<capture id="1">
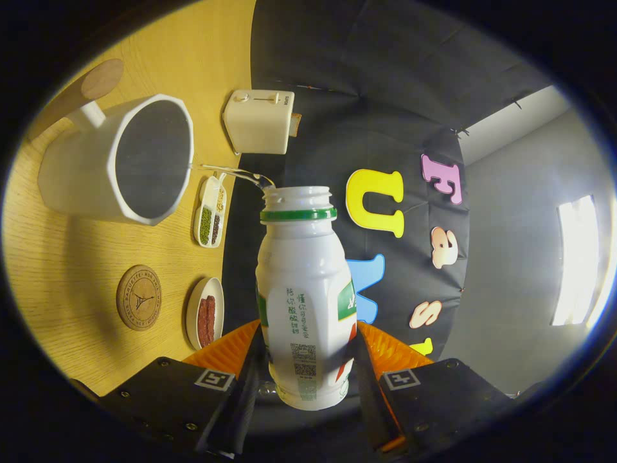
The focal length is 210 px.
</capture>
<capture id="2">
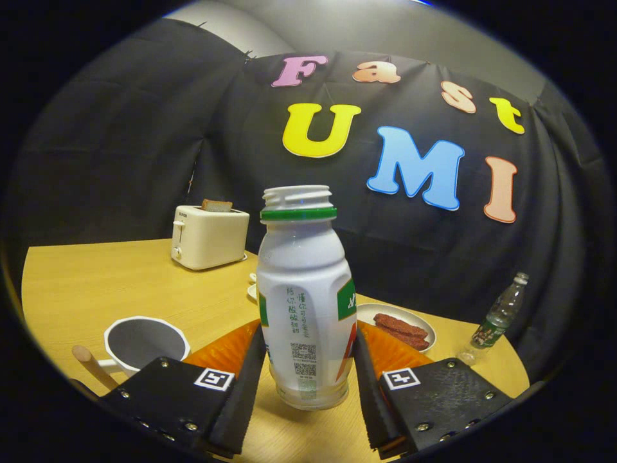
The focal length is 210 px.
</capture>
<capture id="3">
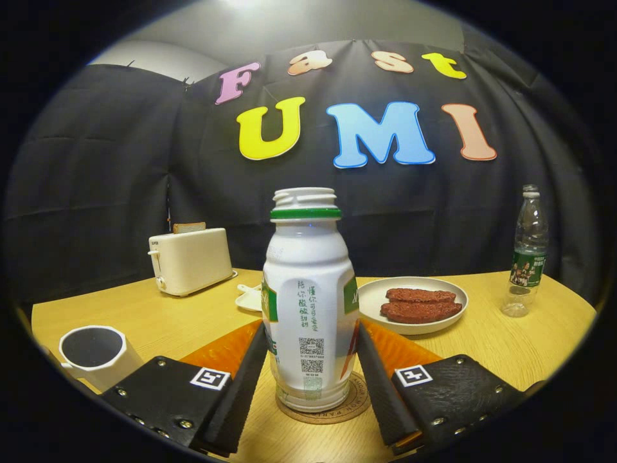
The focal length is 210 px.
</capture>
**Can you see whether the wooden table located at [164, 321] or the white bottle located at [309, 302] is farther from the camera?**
the wooden table

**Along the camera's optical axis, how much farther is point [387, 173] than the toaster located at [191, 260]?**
11.0 cm

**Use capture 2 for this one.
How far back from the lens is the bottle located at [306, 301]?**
8.5 cm

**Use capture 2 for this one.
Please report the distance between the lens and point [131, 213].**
70.3 cm

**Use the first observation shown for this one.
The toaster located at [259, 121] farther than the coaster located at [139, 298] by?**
24.6 cm

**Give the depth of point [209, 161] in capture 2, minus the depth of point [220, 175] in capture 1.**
41.2 cm

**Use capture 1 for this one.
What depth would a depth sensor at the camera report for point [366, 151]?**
87.2 cm

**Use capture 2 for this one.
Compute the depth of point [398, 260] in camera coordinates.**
65.4 cm

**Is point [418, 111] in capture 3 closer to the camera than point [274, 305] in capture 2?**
no

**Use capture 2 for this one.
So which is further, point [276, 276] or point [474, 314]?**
point [474, 314]

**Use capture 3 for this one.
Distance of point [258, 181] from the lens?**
74.8 cm

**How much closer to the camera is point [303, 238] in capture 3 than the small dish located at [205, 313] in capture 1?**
31.2 cm

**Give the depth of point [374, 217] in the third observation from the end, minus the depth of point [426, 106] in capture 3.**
33.3 cm

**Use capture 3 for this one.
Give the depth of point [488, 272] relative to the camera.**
50.4 cm

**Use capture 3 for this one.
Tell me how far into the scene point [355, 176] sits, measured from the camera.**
62.9 cm

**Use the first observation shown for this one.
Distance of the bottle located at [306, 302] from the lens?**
8.5 cm

